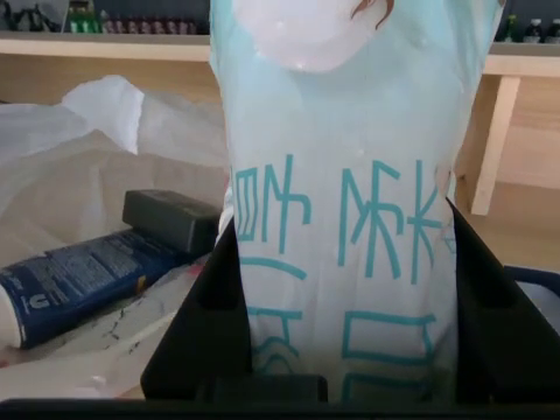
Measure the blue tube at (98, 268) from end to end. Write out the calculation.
Actual span ≈ 11.7 cm
Opposite edges: (14, 309), (155, 241)
Span in the image = √((155 - 14)² + (309 - 241)²) = 157 px
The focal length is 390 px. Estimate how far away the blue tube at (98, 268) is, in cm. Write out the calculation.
Depth = focal length · actual span / span in the image = 390 · 11.7 / 157 = 29.1 cm
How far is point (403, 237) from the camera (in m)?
0.075
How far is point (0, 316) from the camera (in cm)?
24.7
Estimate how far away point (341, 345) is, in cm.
7.8
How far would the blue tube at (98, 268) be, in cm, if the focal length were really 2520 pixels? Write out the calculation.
Depth = focal length · actual span / span in the image = 2520 · 11.7 / 157 = 187.8 cm
